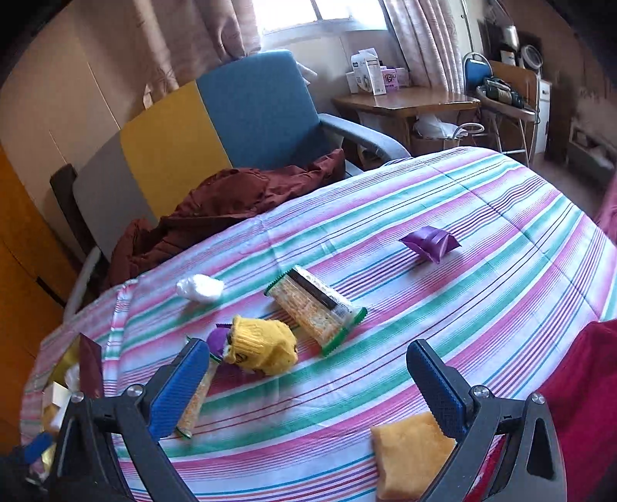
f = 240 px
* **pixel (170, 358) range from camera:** 258mm
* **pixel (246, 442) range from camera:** 173mm
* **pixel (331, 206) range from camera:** 366mm
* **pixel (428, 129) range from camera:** 730mm
